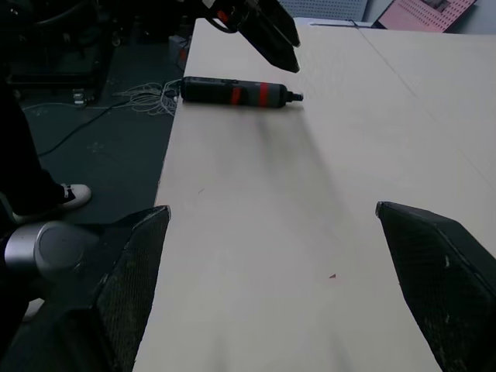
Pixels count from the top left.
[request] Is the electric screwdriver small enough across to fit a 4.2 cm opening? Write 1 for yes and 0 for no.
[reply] 1
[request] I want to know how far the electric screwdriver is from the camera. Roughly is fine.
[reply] 41 cm.
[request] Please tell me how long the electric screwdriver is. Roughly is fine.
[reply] 17 cm.
